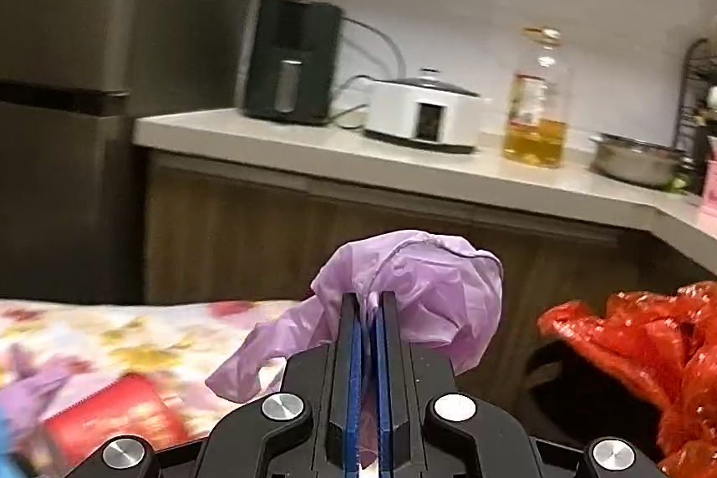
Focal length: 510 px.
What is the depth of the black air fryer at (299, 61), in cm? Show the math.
Actual span ≈ 20.6 cm
Edges: (251, 54), (334, 67)
Span in pixels = √((334 - 251)² + (67 - 54)²) = 84 px
Distance = focal length · actual span / span in pixels = 510 · 20.6 / 84 = 125.1 cm
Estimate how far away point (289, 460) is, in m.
0.07
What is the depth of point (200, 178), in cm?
91.6
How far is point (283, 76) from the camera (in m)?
1.14
